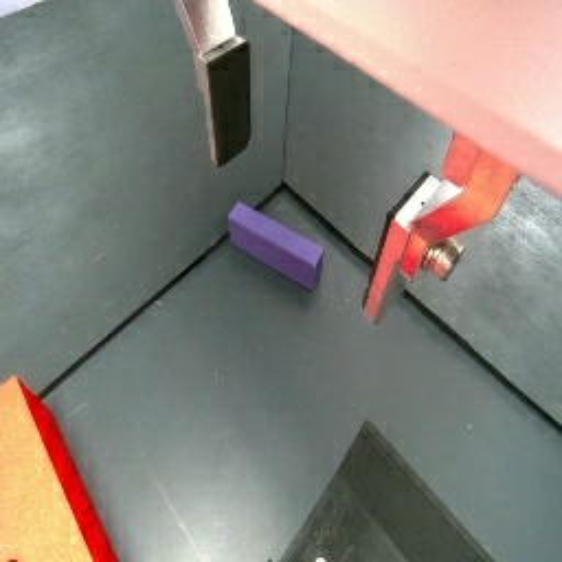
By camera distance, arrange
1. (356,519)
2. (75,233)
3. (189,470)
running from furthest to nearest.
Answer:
1. (75,233)
2. (189,470)
3. (356,519)

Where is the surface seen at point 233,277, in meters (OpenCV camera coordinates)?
(-0.042, -0.004, 0.356)

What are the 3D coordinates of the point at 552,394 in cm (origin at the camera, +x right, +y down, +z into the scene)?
(22.7, 6.8, 27.9)

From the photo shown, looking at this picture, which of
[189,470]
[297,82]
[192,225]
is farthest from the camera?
[297,82]

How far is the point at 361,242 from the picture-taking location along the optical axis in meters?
0.360

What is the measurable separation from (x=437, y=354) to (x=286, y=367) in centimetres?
14.0

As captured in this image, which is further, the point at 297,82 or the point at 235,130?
the point at 297,82

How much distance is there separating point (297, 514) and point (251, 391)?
0.083 m

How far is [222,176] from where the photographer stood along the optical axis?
370 mm

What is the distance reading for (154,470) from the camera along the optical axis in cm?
26.9

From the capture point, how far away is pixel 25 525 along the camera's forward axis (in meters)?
0.207

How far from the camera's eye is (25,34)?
27.6cm

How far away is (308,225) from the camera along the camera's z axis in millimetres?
390

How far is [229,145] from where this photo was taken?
15.6 cm

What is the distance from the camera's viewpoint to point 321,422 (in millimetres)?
286

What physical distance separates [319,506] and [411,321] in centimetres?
16.0

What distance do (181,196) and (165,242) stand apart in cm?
3.8

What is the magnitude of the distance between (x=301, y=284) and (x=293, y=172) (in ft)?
0.374

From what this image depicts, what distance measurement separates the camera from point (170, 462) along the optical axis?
0.893 feet

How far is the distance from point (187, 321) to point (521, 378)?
0.979 feet

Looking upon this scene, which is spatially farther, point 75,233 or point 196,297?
point 196,297

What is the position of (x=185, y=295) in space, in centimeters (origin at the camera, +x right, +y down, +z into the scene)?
(-8.9, 0.9, 34.6)

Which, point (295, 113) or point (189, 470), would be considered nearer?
point (189, 470)
